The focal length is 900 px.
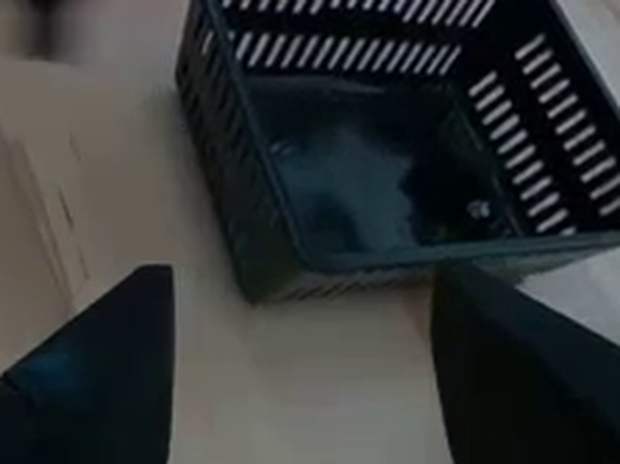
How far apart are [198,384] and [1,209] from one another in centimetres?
7.4

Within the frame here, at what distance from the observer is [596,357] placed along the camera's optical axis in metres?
0.084

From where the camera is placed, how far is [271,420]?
261 mm

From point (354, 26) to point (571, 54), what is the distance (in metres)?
0.080

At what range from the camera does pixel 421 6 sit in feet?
1.080

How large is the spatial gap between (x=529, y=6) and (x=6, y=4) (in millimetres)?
193

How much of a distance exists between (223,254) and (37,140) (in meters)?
0.067

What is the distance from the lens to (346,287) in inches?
11.12

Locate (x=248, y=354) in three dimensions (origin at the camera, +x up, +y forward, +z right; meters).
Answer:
(-0.035, 0.268, -0.019)

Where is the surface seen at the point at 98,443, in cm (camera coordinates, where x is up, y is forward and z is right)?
(-1.6, 6.9, -1.6)

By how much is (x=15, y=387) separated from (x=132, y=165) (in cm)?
21.2

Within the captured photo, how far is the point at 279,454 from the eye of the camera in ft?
0.846

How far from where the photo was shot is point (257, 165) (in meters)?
0.245

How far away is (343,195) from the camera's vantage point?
316 millimetres

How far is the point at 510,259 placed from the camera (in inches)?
10.78

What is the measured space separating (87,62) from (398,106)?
124 mm

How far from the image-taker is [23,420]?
6.7 centimetres

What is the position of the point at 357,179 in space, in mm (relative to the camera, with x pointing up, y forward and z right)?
(19, 323, 16)
